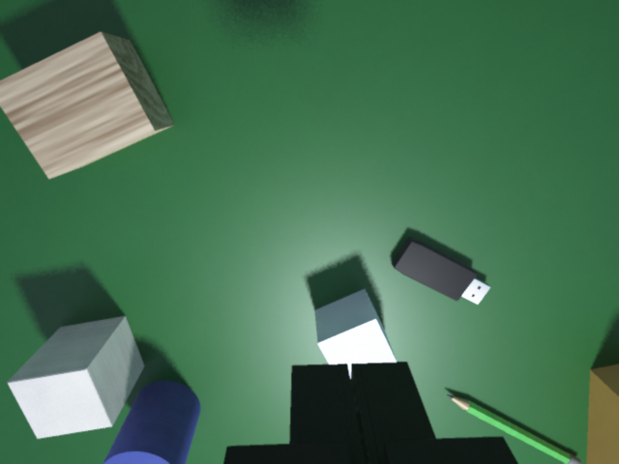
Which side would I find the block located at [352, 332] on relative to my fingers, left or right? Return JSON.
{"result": "right"}

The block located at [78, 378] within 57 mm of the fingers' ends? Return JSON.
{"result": false}

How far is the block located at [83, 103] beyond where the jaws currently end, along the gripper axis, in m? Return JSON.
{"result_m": 0.085}

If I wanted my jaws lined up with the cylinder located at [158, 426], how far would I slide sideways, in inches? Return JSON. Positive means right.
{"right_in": -3.3}

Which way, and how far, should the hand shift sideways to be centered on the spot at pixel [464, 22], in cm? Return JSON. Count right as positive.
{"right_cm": 6.1}

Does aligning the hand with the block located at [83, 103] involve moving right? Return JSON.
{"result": false}

